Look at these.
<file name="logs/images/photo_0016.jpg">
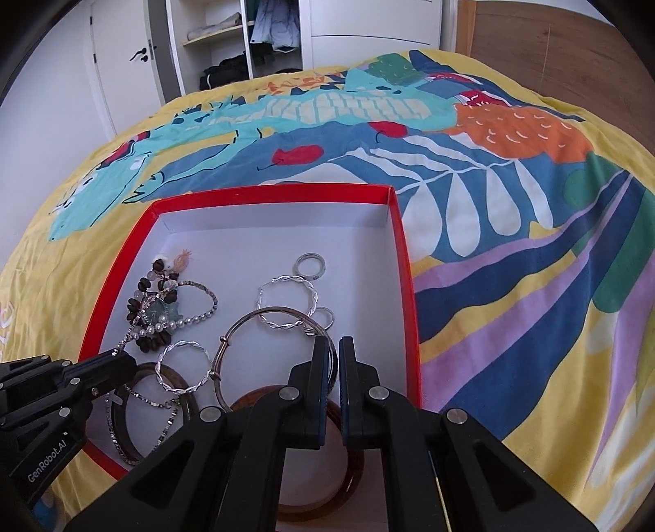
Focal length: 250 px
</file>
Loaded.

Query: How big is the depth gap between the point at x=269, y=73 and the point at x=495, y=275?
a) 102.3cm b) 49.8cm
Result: a)
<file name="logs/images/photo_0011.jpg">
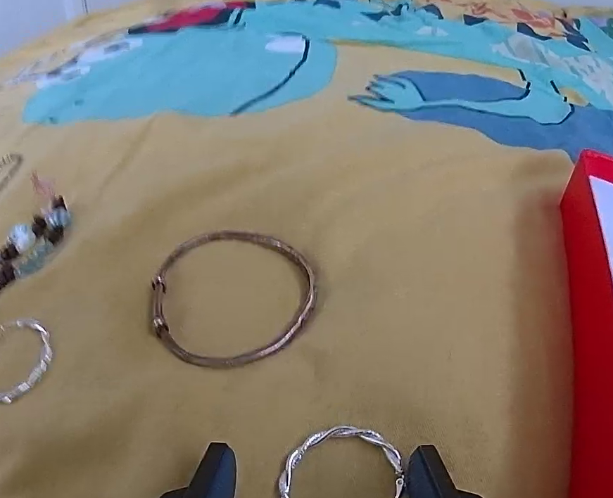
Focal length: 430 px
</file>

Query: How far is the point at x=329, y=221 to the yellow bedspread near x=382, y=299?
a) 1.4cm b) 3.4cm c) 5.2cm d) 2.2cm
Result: c)
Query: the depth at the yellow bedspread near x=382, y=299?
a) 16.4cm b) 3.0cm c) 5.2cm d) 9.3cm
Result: a)
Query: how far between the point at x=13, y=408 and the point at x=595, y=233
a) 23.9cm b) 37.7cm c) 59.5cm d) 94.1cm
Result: a)
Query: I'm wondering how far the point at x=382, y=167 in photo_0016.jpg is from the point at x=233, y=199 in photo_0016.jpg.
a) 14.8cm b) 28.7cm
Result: a)
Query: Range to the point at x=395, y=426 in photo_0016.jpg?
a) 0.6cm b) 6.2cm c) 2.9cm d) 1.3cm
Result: b)
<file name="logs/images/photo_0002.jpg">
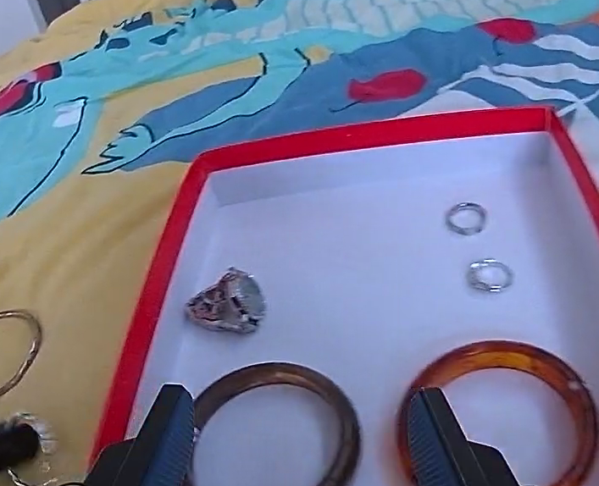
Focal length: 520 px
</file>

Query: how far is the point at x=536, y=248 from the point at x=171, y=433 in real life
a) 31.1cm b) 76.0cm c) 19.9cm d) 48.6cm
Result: c)
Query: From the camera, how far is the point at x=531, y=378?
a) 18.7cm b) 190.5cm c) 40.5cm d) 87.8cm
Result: a)
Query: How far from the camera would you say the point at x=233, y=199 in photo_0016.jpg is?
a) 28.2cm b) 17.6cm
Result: b)
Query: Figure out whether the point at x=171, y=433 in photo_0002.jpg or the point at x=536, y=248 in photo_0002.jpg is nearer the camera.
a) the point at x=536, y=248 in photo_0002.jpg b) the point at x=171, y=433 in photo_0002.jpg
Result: b)
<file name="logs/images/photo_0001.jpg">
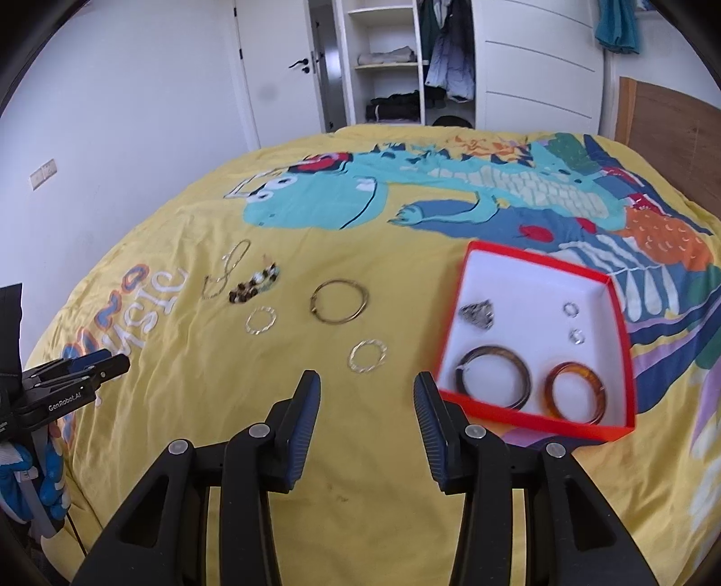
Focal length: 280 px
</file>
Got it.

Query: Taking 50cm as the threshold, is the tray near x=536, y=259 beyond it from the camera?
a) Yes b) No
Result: b)
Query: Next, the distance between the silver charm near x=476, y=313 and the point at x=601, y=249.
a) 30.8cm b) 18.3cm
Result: a)
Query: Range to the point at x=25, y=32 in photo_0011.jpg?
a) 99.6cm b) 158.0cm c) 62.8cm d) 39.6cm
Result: b)
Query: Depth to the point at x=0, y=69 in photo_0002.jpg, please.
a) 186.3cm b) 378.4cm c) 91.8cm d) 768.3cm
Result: c)
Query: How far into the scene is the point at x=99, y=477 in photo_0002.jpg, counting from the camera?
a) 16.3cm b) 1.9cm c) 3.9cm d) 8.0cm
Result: d)
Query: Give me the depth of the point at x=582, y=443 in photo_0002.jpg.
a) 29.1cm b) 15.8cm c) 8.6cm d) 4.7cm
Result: b)
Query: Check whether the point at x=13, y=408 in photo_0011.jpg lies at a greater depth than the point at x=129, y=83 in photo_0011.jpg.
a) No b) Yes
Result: a)
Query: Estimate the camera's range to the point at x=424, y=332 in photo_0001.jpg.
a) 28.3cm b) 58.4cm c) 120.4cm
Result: a)
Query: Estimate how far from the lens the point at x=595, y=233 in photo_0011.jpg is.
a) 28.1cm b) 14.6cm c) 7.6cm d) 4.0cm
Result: b)
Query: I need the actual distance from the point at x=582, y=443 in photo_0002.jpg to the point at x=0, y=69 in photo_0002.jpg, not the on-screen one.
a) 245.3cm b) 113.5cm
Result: b)
